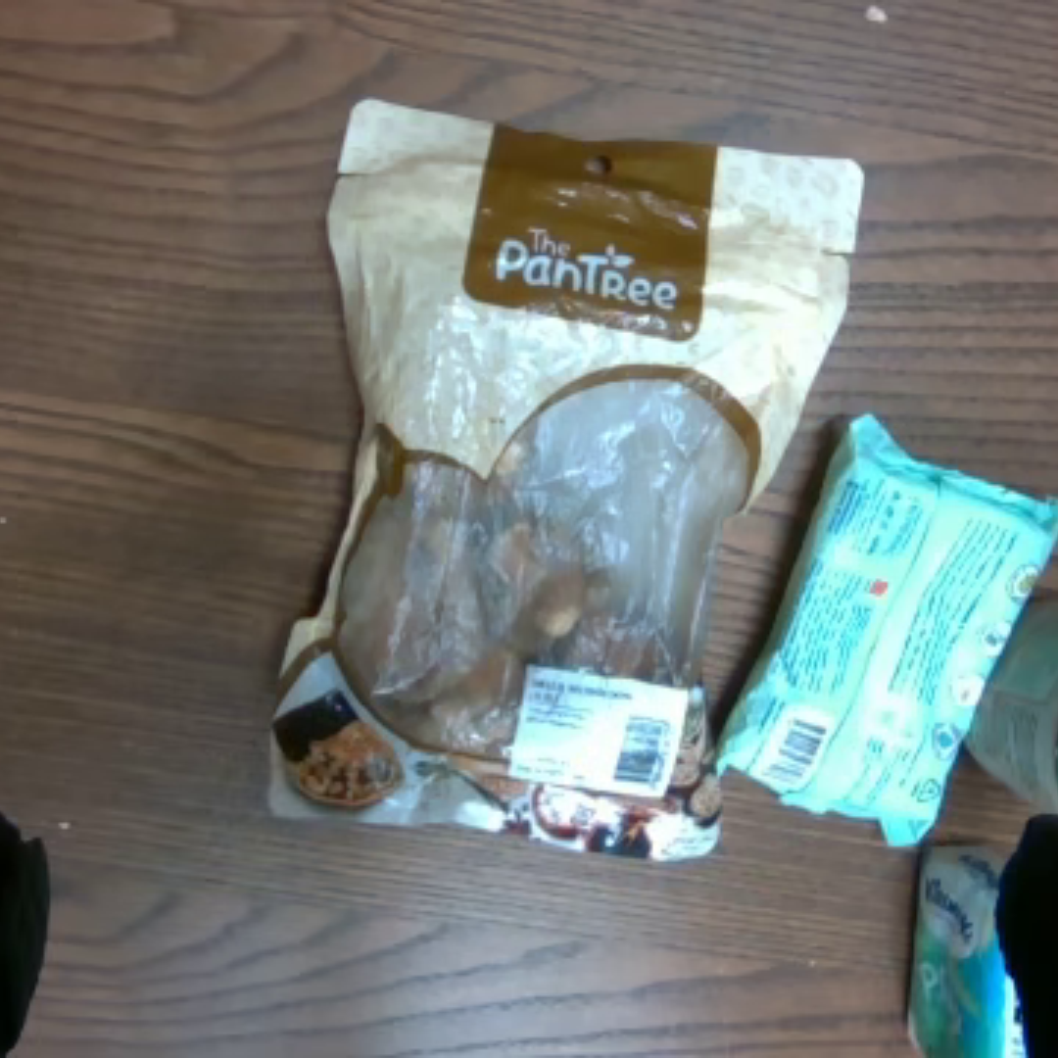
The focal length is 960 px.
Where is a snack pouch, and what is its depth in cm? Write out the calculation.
Position in the image: (595, 283)
Edge pixels: (515, 830), (602, 142)
Size in pixels = √((602 − 515)² + (830 − 142)²) = 693 px
Actual size ≈ 21.5 cm
Distance from the camera = focal length × actual size / size in pixels = 960 × 21.5 / 693 = 29.8 cm
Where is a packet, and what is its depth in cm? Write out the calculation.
Position in the image: (930, 545)
Edge pixels: (808, 810), (956, 473)
Size in pixels = √((956 − 808)² + (810 − 473)²) = 368 px
Actual size ≈ 11.6 cm
Distance from the camera = focal length × actual size / size in pixels = 960 × 11.6 / 368 = 30.3 cm
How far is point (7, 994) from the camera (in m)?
0.09
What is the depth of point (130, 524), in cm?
31.0
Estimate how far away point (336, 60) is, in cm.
29.6
